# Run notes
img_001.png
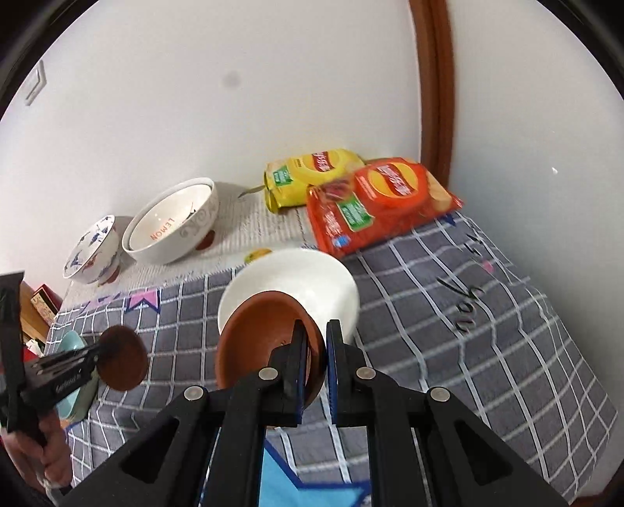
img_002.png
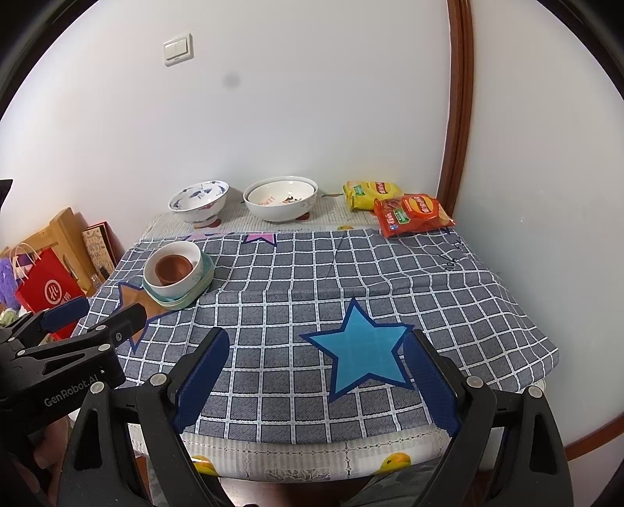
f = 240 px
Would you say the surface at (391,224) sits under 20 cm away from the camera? No
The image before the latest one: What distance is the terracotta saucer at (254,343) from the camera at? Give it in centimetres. Roughly 11.5 cm
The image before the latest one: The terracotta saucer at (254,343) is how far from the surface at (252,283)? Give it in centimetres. Roughly 12.3 cm
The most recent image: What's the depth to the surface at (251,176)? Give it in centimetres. Roughly 67.9 cm
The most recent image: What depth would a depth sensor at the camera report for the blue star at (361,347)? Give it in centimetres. Roughly 33.9 cm
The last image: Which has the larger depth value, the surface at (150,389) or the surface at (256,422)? The surface at (256,422)
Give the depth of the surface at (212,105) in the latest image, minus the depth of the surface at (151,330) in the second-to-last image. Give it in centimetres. 25.7 cm
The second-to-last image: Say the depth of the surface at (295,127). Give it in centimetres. Roughly 40.3 cm
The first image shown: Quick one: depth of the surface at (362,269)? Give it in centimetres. Roughly 27.8 cm
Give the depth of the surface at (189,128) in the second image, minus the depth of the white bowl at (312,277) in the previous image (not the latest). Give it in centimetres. 32.2 cm
